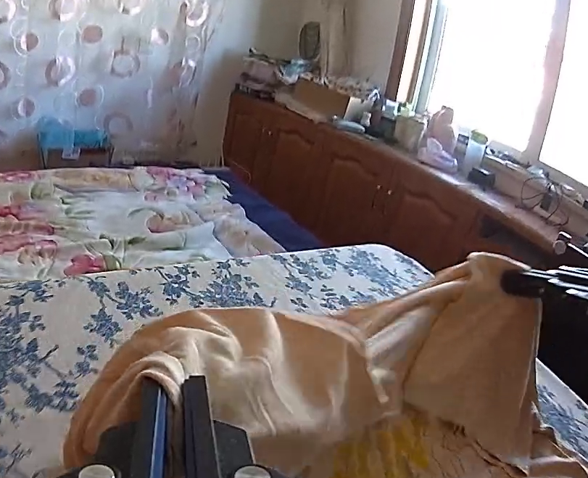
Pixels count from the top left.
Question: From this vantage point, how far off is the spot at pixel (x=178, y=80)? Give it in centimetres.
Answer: Close to 211.9 cm.

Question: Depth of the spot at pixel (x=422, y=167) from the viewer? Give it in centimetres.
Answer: The depth is 162.4 cm.

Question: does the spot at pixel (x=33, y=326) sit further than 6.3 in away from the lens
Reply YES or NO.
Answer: YES

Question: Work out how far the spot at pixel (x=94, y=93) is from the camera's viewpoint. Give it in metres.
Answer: The depth is 1.894 m.

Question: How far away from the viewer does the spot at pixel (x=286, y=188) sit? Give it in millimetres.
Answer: Its depth is about 2143 mm.

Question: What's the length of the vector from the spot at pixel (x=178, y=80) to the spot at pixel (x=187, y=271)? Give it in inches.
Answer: Around 75.3 in.

